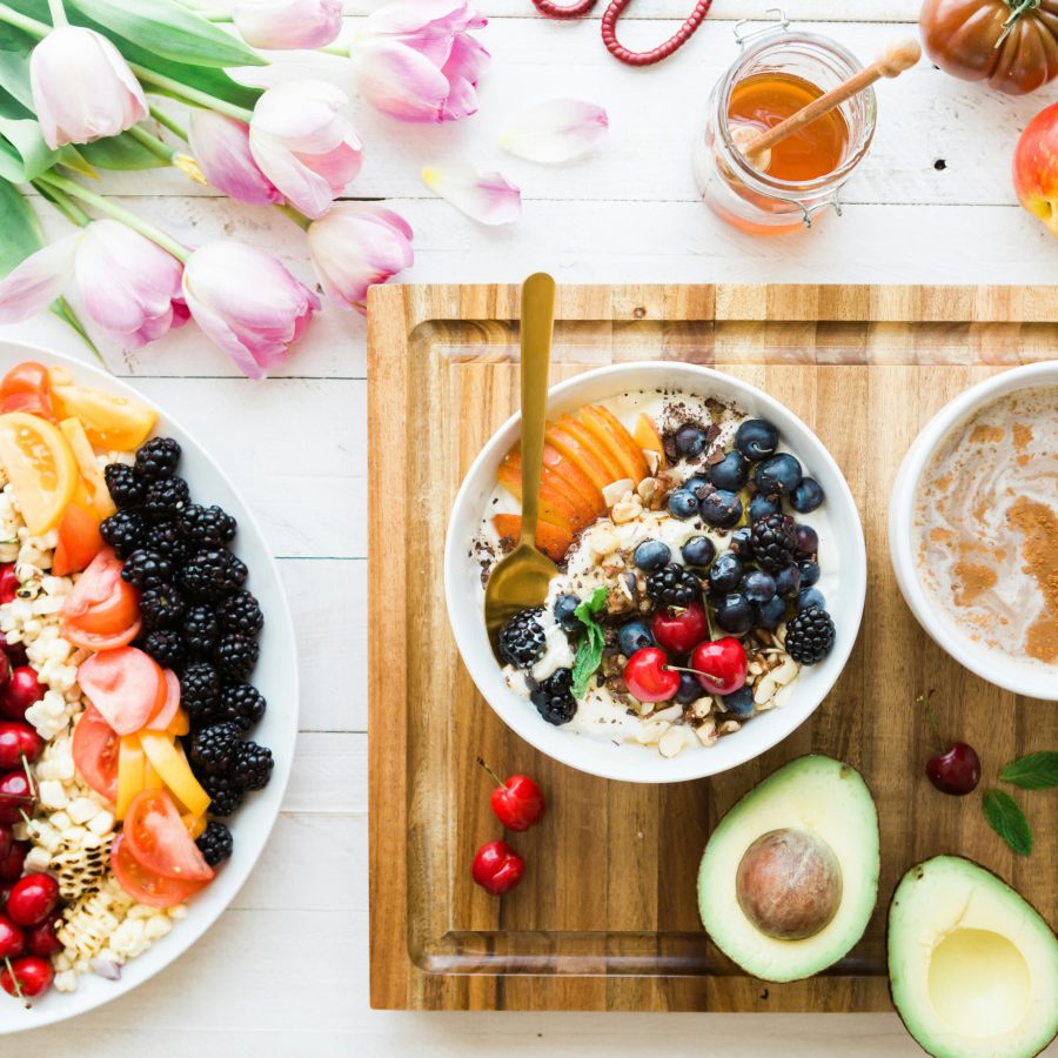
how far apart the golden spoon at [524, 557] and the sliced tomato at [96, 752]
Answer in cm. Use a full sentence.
The distance separating the golden spoon at [524, 557] and the sliced tomato at [96, 752] is roughly 22 cm.
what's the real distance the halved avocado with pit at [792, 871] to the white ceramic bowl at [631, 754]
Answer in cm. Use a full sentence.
The halved avocado with pit at [792, 871] and the white ceramic bowl at [631, 754] are 8 cm apart.
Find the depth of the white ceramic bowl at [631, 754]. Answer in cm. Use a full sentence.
The estimated depth of the white ceramic bowl at [631, 754] from the camera is 65 cm.
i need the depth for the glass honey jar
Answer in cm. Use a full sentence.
The distance from the camera to the glass honey jar comes out to 72 cm.
